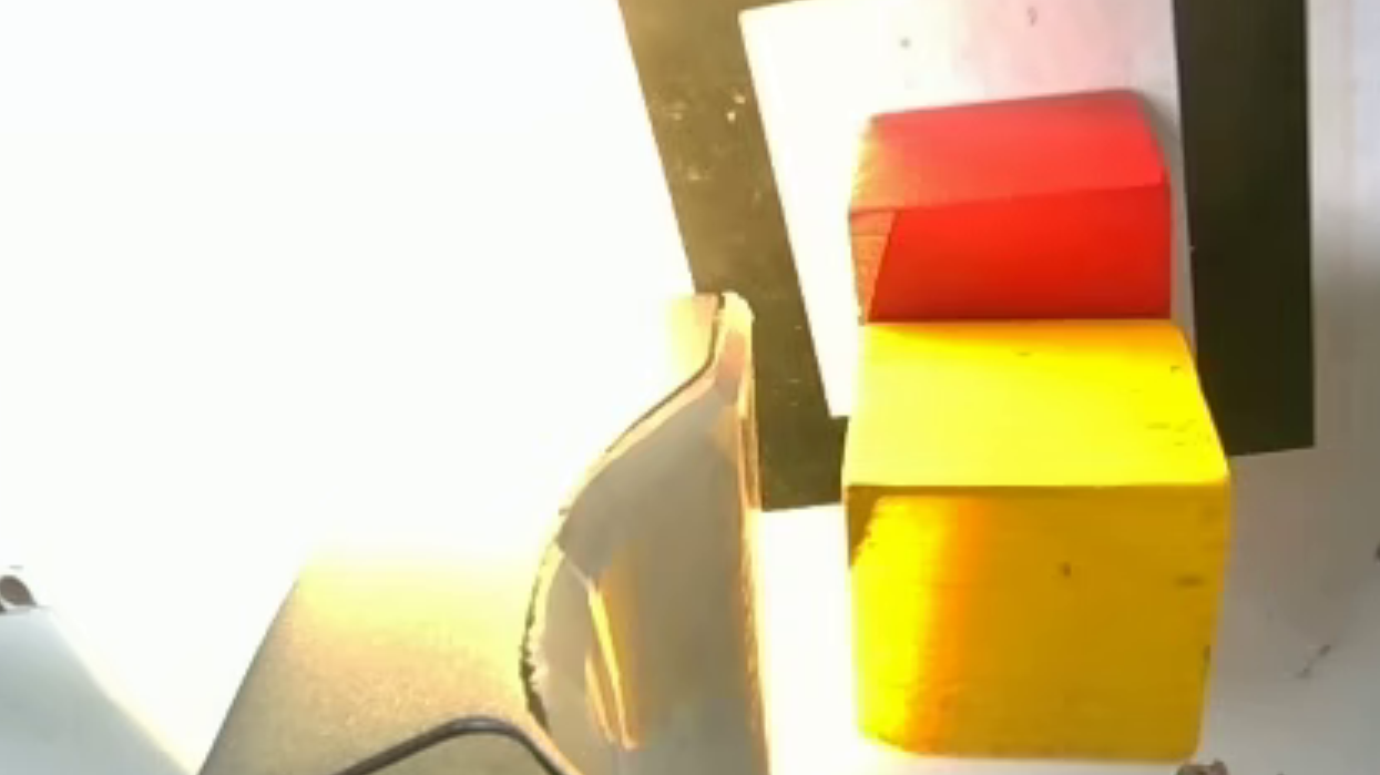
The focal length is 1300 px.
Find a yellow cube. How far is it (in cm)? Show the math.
Position in the image: (1035, 497)
Opposite edges: (849, 540), (1225, 540)
Span in pixels = 1225 − 849 = 376 px
True span ≈ 4.0 cm
Depth = focal length × true span ÷ span in pixels = 1300 × 4.0 ÷ 376 = 13.8 cm
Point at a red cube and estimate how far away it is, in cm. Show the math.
Position in the image: (1005, 207)
Opposite edges: (852, 208), (1168, 204)
Span in pixels = √((1168 − 852)² + (208 − 204)²) = 316 px
True span ≈ 3.9 cm
Depth = focal length × true span ÷ span in pixels = 1300 × 3.9 ÷ 316 = 16.0 cm
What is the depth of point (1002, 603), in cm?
14.3
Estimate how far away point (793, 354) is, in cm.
22.1
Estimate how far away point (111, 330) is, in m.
0.238
